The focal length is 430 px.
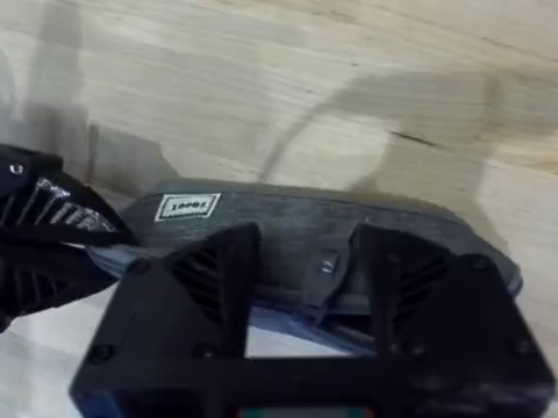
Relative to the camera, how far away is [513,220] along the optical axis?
251 millimetres

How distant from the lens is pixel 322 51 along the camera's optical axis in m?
0.262

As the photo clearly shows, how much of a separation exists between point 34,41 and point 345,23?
218mm

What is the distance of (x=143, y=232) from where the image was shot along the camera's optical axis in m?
0.245

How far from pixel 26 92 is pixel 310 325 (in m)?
0.265

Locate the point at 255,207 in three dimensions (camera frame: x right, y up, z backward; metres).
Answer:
(-0.013, 0.001, -0.239)

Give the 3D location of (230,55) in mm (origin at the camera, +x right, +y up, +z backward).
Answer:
(-31, 100, -276)

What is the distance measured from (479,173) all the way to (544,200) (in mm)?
41

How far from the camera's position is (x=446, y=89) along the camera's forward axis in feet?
0.814

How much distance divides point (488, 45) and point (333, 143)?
10.7 centimetres

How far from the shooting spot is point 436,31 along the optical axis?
0.244 m

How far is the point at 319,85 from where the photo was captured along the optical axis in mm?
266

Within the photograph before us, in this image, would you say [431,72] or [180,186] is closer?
[431,72]

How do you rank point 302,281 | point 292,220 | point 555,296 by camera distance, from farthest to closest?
point 555,296 → point 292,220 → point 302,281

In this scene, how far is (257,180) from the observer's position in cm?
28.4

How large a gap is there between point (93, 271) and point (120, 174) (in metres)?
0.099

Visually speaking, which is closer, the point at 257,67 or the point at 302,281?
the point at 302,281

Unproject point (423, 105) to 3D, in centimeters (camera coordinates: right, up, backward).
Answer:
(8.8, 6.3, -25.2)

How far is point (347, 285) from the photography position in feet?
0.663

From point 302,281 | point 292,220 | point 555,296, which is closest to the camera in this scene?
point 302,281

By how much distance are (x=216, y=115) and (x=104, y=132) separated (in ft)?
0.277

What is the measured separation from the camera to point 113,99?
30.0 cm

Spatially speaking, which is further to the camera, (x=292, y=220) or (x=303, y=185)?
(x=303, y=185)
